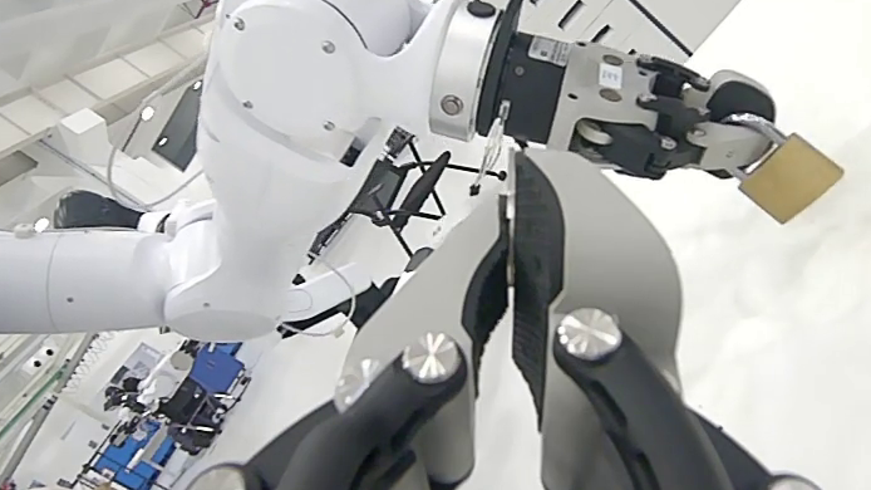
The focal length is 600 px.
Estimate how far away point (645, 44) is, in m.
2.05
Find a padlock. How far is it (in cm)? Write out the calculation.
Position in the image: (793, 175)
Edge pixels: (748, 197), (798, 135)
Apparent size = √((798 − 748)² + (197 − 135)²) = 80 px
True size ≈ 4.0 cm
Depth = focal length × true size ÷ apparent size = 600 × 4.0 ÷ 80 = 30.0 cm
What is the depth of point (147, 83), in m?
5.76
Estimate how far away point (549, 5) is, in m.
1.98
